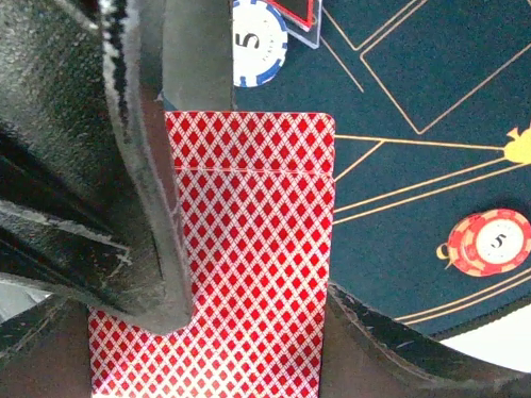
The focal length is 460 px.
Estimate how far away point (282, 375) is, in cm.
11.9
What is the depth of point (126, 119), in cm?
6.1
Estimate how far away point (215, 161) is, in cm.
11.0
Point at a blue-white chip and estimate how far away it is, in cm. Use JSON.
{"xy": [258, 23], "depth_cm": 23.3}
